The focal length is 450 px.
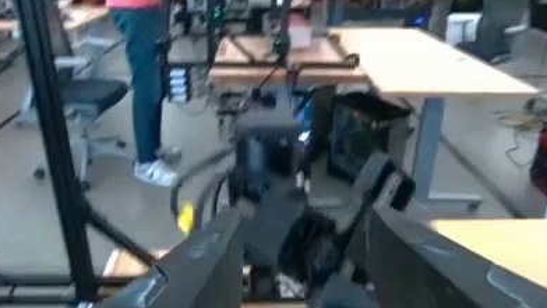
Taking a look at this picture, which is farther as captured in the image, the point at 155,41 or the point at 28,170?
the point at 28,170

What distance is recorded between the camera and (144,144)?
114.05 inches

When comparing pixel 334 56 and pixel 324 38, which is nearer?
pixel 334 56

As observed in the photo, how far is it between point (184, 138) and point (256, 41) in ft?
3.34

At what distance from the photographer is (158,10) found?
2.50 m

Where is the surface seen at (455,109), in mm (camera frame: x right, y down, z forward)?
(1816, -447, 4574)

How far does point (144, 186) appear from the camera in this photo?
305.3cm

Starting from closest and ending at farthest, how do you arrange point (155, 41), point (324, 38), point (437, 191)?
point (155, 41) → point (437, 191) → point (324, 38)

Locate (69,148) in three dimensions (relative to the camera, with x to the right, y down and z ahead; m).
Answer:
(-0.369, -0.010, 0.804)

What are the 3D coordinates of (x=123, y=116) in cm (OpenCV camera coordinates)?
(-126.8, -31.9, 378.3)

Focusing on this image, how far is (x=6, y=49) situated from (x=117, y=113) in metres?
2.59

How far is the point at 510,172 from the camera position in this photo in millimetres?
3258

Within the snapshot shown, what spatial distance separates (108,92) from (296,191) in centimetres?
293.6

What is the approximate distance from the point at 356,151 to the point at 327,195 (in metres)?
0.35

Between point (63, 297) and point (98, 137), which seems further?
point (98, 137)

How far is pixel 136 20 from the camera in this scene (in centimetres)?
248.6

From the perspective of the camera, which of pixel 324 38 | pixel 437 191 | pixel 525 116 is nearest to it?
pixel 437 191

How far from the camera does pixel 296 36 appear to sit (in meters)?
2.97

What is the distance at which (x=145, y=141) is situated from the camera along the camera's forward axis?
2.88 meters

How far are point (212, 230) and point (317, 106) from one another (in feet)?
10.10

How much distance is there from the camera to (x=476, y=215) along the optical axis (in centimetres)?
273.6

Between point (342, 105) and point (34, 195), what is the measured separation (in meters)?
2.10

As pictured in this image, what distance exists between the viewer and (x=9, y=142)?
3661mm
